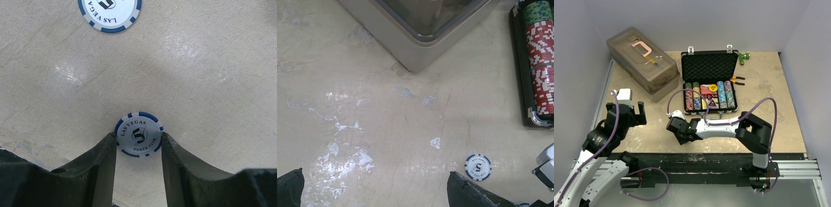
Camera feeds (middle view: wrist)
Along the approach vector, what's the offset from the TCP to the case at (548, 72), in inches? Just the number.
8.3

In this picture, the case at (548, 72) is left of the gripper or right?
right

